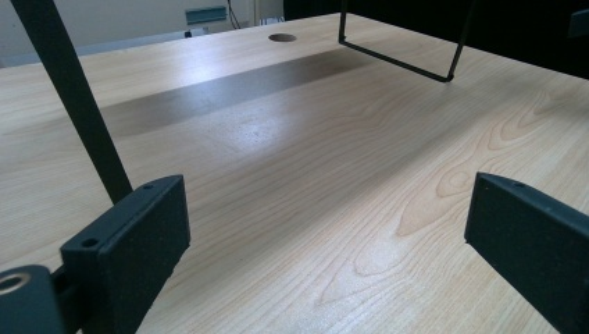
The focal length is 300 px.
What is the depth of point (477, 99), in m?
0.280
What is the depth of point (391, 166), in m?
0.194
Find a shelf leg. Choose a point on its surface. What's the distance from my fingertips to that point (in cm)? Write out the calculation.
Where the fingertips would meet: pixel (320, 187), depth: about 11.4 cm
Shelf leg: pixel (77, 98), depth: about 10.6 cm
Ahead = object depth - fingertip depth = 10.6 - 11.4 = -0.8 cm
Right of the fingertips: about -8.7 cm
Down from the fingertips: about -3.2 cm
Total distance = sqrt(ahead^2 + right^2 + down^2) = sqrt((-0.8)^2 + (-8.7)^2 + (-3.2)^2) = 9.3 cm
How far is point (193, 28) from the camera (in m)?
1.388
